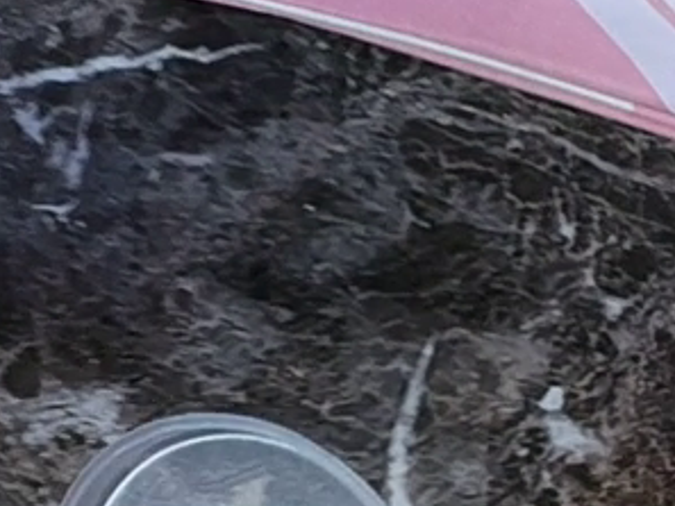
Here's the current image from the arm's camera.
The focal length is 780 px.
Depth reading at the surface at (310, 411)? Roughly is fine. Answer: About 19 centimetres from the camera.
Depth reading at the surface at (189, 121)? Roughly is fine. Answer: About 22 centimetres from the camera.
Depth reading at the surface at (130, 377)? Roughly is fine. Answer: About 21 centimetres from the camera.
